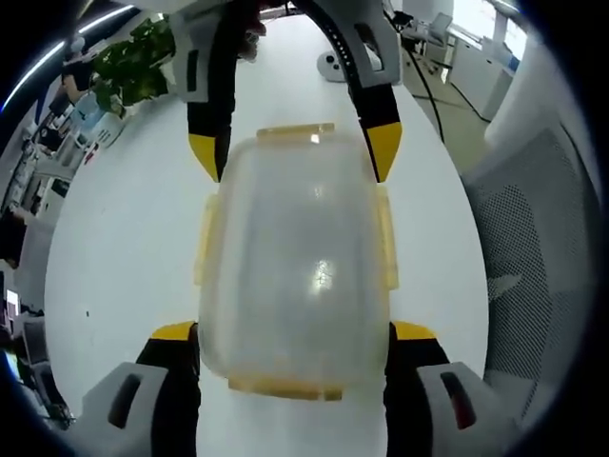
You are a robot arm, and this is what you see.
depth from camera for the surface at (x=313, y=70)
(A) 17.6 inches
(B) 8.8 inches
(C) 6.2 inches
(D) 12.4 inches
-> (D) 12.4 inches
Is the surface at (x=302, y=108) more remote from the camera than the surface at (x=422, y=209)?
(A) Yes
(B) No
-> (A) Yes
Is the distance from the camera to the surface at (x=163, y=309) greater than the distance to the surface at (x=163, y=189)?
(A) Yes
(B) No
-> (B) No
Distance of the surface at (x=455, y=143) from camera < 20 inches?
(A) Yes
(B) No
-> (B) No
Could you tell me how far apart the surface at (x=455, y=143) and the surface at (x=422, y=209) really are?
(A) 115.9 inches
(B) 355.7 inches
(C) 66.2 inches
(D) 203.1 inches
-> (C) 66.2 inches
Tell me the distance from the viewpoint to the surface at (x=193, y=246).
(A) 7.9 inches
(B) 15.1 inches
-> (A) 7.9 inches
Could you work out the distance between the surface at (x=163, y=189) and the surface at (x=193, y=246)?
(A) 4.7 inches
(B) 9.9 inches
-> (A) 4.7 inches
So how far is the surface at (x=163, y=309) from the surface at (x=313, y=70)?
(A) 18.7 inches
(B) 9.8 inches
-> (A) 18.7 inches
